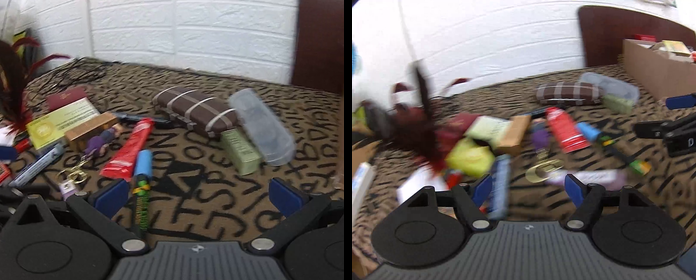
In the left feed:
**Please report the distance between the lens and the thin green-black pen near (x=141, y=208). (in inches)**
8.0 in

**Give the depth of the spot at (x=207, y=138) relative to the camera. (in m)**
0.305 m

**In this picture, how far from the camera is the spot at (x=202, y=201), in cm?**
21.8 cm

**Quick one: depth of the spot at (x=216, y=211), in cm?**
20.7 cm

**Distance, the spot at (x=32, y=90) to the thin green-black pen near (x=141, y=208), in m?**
0.533 m

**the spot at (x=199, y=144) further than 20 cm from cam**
Yes

